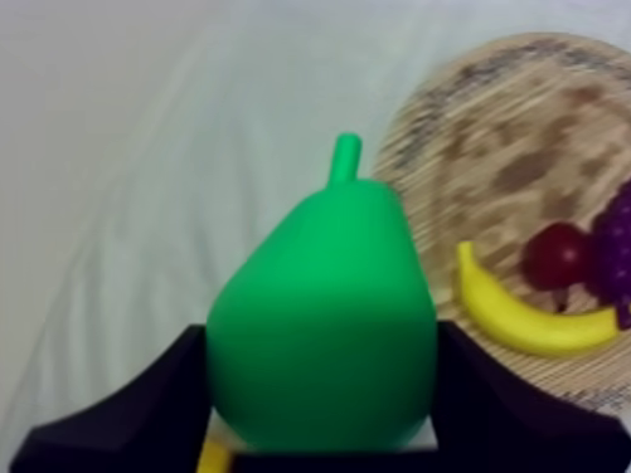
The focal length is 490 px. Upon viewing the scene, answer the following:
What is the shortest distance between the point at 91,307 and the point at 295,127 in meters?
0.29

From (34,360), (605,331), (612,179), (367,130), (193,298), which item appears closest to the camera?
(605,331)

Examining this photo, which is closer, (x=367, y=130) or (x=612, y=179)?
(x=612, y=179)

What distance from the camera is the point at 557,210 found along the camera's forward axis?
362 millimetres

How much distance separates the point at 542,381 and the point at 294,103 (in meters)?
0.33

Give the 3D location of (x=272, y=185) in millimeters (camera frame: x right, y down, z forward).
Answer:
(-39, -46, 440)

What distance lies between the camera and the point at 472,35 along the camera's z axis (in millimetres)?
396

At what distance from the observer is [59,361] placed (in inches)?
19.54

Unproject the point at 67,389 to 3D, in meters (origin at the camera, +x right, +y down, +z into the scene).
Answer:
(-0.285, 0.176, 0.489)

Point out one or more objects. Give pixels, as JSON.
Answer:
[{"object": "green toy pear", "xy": [325, 341]}]

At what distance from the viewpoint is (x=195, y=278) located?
1.488 ft

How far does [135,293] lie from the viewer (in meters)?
0.47

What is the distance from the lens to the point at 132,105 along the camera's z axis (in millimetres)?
463

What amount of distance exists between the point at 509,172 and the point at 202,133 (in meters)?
0.29

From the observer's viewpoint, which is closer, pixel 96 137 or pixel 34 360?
pixel 96 137

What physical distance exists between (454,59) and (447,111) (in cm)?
4.8

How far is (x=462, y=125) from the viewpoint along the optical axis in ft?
1.27

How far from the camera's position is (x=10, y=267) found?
17.00 inches
